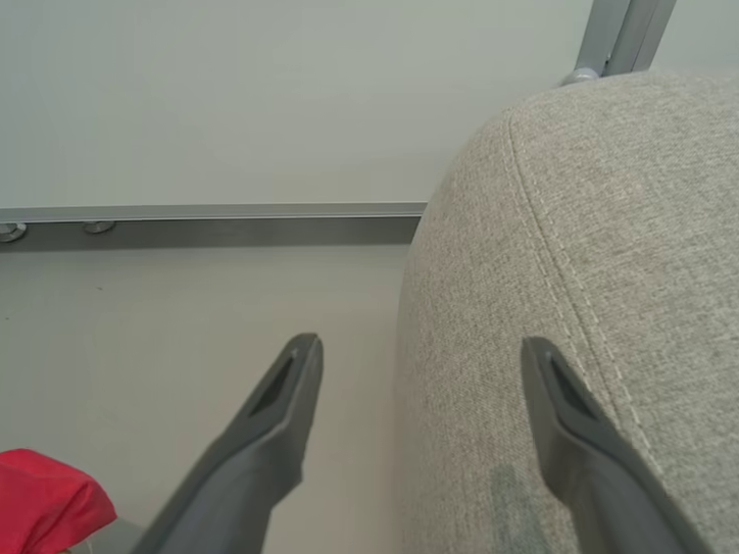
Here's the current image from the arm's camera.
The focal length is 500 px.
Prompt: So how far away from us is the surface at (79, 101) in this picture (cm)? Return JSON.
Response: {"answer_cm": 49.8}

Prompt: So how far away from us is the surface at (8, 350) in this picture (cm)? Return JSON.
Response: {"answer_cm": 53.8}

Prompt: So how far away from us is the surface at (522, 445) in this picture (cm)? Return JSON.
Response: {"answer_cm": 13.6}

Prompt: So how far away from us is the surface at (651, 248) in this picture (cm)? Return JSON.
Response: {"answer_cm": 14.6}

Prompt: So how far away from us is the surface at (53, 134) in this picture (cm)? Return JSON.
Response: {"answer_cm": 52.1}

